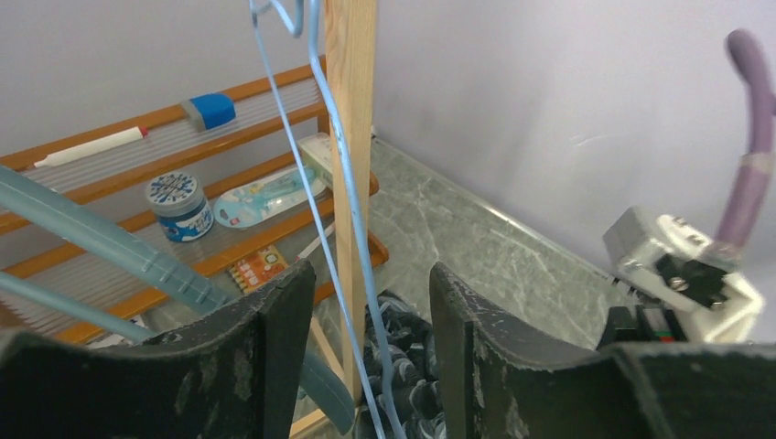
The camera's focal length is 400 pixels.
> Does the blue block at (209, 109) come after or before the image centre in a left-to-right scan? Answer in JSON.
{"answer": "before"}
> Counting pixel rows from the top of the image, which of the blue block at (209, 109) or the blue-lidded jar at (176, 197) has the lower row index? Answer in JSON.
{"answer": "the blue block"}
> Viewing this photo on a small screen that starts at the top and scrolls down, which of the blue-lidded jar at (176, 197) or the blue block at (209, 109) comes into view last? Answer in JSON.
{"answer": "the blue-lidded jar"}
> Sweeping the blue-lidded jar at (176, 197) closer to the wooden post at (343, 17): fingers go on which side of the blue-lidded jar at (176, 197), left or right, in the camera view? Answer in JSON.
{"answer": "left"}
> Which border of the frame, left or right, lies furthest from the blue block at (209, 109)? Answer in JSON.
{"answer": "right"}
> By the rule that equal-sized things look smaller with distance, which of two equal-sized objects at these positions would seem smallest, the wooden post at (343, 17) or the blue block at (209, 109)? Answer in JSON.
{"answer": "the blue block"}
